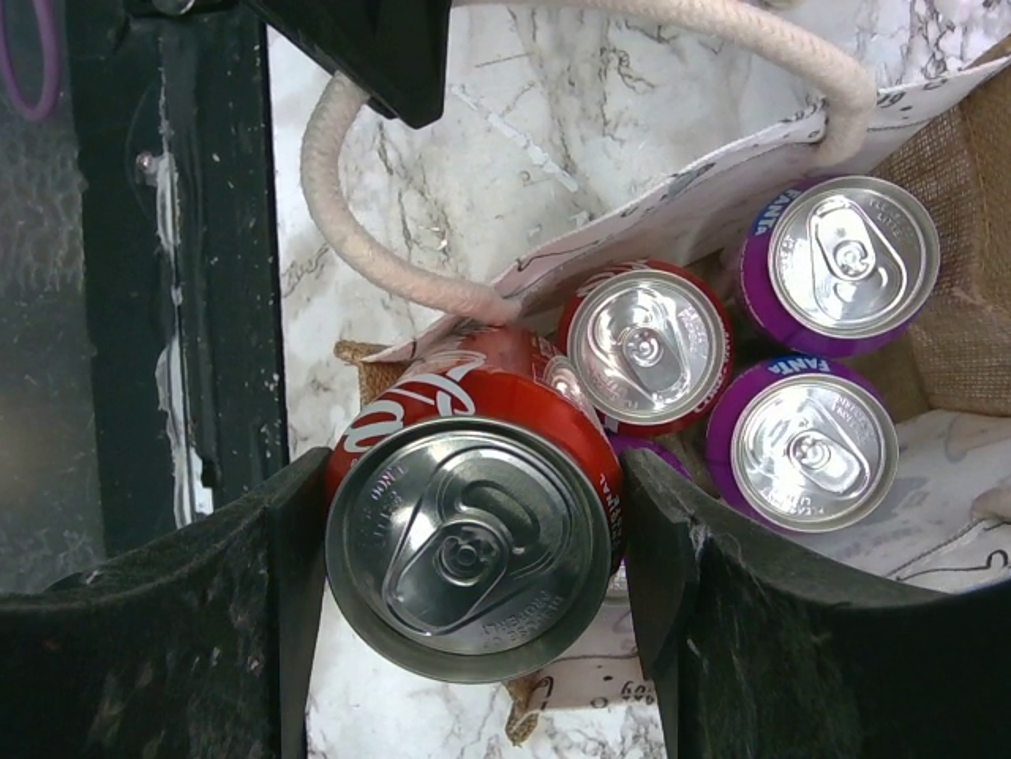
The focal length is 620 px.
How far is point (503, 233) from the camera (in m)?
0.339
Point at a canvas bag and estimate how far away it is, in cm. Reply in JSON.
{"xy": [950, 364], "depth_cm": 24.8}
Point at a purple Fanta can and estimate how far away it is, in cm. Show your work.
Location: (841, 256)
Edges: (839, 177), (839, 356)
Size in pixels = 356 − 177 = 179 px
Physical size ≈ 6.0 cm
Distance from the camera = focal length × physical size / size in pixels = 620 × 6.0 / 179 = 20.8 cm
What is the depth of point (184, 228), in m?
0.369
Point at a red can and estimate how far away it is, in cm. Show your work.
Location: (643, 331)
Edges: (609, 268), (694, 421)
Size in pixels = √((694 − 609)² + (421 − 268)²) = 175 px
Physical size ≈ 6.1 cm
Distance from the camera = focal length × physical size / size in pixels = 620 × 6.1 / 175 = 21.6 cm
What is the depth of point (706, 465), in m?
0.231
